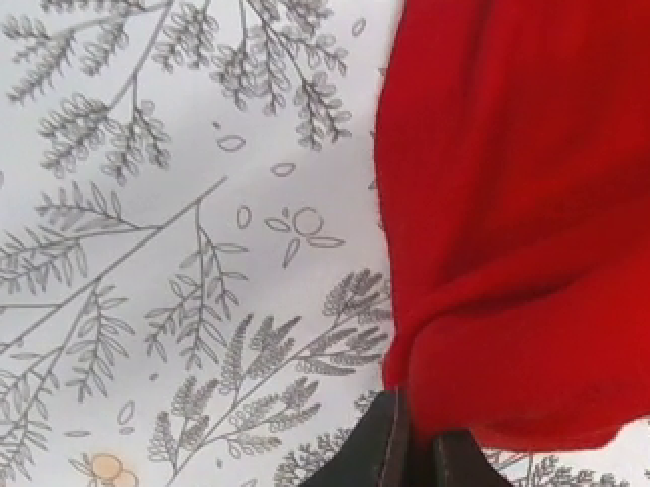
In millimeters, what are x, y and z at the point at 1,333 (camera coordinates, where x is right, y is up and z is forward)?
(-96, -27, 246)

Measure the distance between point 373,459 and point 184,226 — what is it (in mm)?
133

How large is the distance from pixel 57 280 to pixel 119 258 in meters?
0.020

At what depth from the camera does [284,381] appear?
0.240m

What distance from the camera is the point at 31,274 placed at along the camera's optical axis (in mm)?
239

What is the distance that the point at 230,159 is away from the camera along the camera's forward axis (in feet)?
0.726

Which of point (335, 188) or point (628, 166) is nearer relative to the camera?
point (628, 166)

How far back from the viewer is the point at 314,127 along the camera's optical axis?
0.707 ft

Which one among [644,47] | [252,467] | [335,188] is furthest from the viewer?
[252,467]

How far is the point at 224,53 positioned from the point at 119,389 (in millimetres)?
106

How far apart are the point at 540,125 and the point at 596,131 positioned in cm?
1.5

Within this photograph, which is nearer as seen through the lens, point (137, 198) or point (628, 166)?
point (628, 166)

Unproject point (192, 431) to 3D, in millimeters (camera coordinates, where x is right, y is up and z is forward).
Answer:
(-41, -59, 249)

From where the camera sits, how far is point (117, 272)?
0.235 m

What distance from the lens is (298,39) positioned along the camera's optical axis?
20.9cm

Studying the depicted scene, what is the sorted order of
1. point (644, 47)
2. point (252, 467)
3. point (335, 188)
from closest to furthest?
point (644, 47) → point (335, 188) → point (252, 467)

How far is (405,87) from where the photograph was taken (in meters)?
0.206

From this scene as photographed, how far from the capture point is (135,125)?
0.727 ft

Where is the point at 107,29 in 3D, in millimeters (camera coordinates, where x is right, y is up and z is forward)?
(-55, 54, 215)

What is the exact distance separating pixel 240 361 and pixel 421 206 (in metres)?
0.075

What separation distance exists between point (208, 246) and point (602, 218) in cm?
10.9

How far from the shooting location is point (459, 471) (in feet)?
0.332
